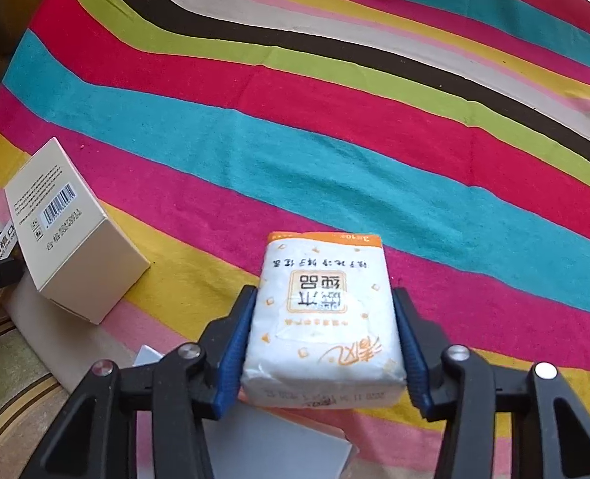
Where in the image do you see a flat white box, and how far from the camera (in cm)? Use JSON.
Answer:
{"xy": [281, 467], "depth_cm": 8.8}

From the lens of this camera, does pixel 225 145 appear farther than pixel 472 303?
Yes

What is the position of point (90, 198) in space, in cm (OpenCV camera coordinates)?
(-9.7, -1.7, 12.1)

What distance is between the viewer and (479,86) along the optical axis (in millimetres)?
242

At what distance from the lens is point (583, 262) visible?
0.494 ft

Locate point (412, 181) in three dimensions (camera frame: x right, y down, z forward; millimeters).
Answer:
(74, -36, 184)

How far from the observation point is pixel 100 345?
0.14 meters

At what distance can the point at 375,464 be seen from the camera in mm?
113

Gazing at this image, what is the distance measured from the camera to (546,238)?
0.529ft

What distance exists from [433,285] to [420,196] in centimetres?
5.8

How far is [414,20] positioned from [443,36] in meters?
0.05

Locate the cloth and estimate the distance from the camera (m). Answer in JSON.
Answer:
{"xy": [371, 125], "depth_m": 0.209}

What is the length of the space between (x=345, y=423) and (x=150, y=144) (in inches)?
8.57

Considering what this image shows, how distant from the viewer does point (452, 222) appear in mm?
169

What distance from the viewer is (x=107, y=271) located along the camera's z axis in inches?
5.20

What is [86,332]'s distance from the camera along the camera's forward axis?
0.14 metres

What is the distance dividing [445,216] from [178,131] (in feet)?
0.64

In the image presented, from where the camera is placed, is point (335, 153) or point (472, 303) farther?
point (335, 153)

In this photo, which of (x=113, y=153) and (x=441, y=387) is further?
(x=113, y=153)
